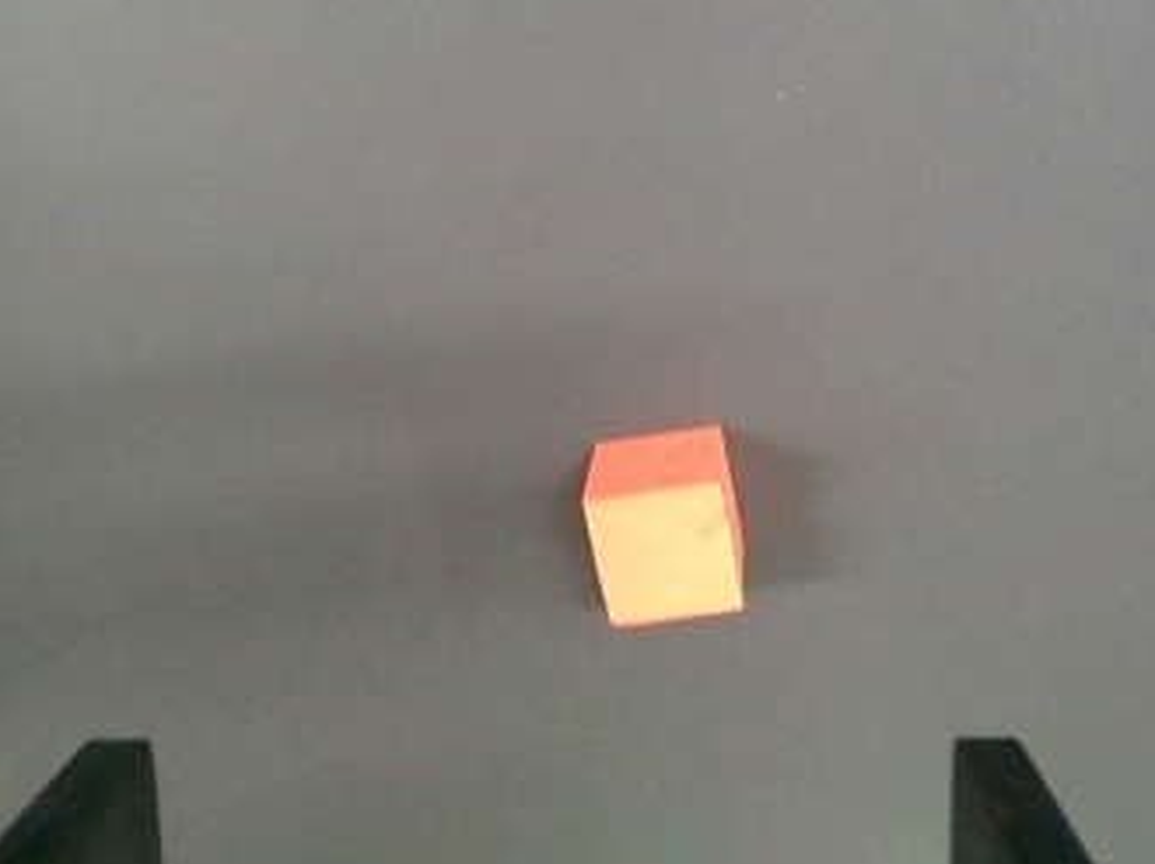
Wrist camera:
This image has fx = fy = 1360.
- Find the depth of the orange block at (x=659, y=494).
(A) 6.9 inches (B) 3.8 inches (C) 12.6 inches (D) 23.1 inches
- (D)
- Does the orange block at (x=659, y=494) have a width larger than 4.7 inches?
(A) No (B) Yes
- (A)
